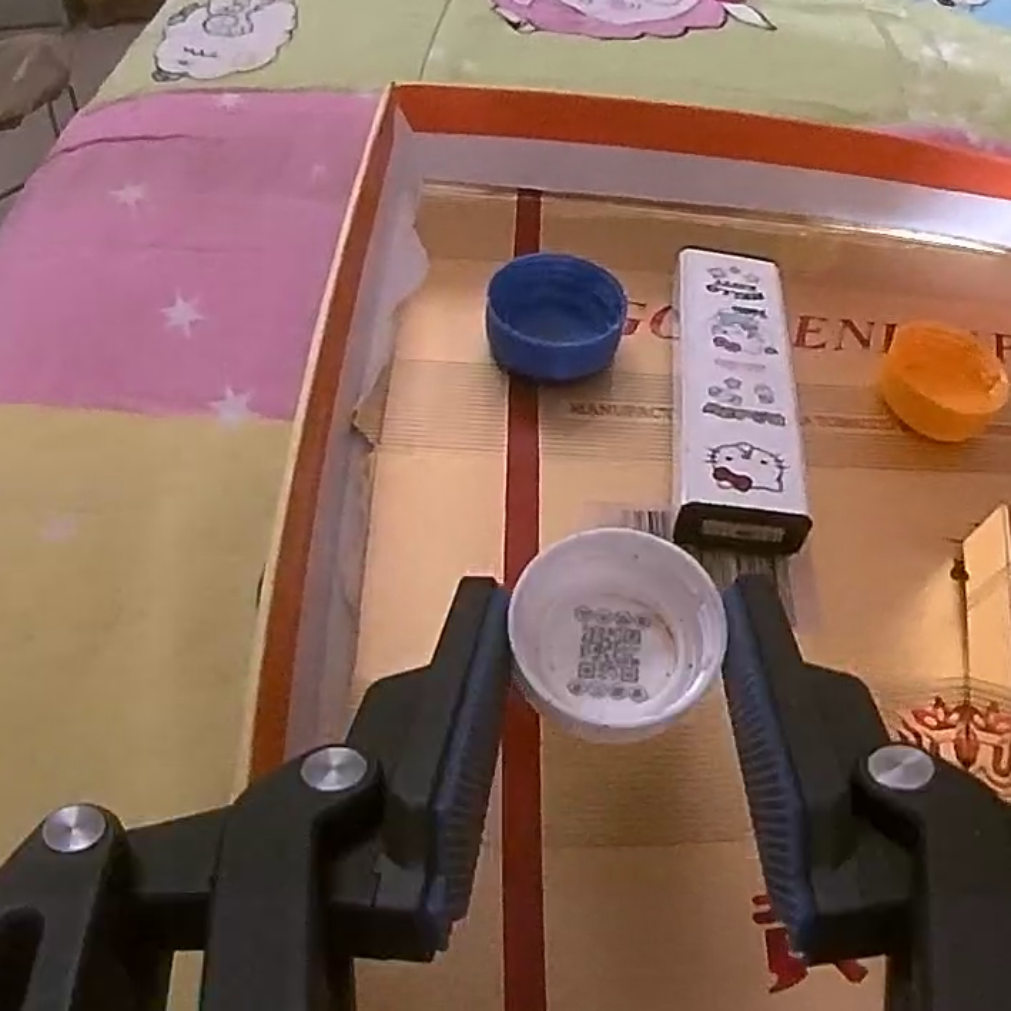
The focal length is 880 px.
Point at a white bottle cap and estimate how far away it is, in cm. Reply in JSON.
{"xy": [613, 635], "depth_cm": 12.1}
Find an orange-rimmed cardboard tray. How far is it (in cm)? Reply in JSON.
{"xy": [779, 129], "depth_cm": 21.7}
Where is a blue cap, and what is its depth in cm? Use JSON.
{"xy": [551, 318], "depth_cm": 18.7}
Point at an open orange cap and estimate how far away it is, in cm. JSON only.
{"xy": [941, 384], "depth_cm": 19.0}
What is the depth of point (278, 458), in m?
0.165
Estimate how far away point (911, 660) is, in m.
0.155
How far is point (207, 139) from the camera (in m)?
0.229
